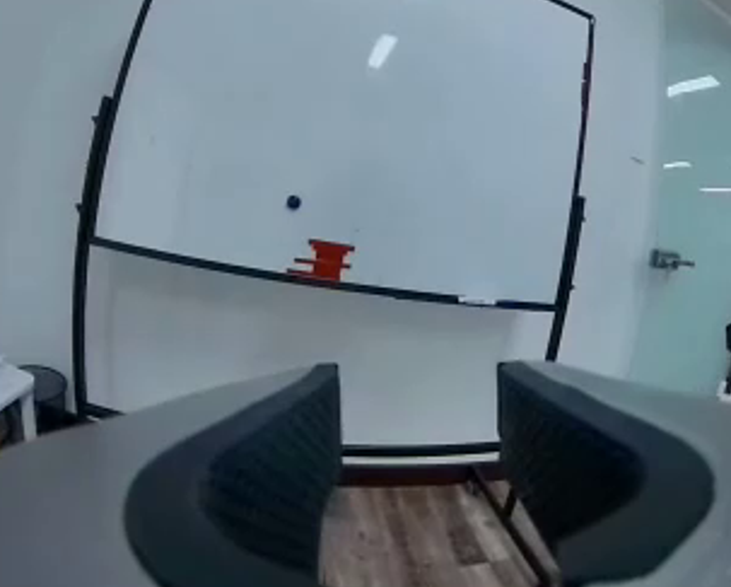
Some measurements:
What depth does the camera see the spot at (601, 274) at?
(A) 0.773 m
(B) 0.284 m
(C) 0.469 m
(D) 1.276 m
(D)
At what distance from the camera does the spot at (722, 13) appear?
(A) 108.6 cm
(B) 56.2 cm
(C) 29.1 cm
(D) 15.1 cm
(A)
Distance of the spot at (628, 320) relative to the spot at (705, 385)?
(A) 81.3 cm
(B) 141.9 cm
(A)
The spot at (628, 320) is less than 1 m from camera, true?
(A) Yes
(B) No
(B)
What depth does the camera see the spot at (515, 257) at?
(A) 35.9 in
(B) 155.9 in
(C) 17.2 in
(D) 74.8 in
(A)
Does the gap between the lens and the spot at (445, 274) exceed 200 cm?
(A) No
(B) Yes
(A)
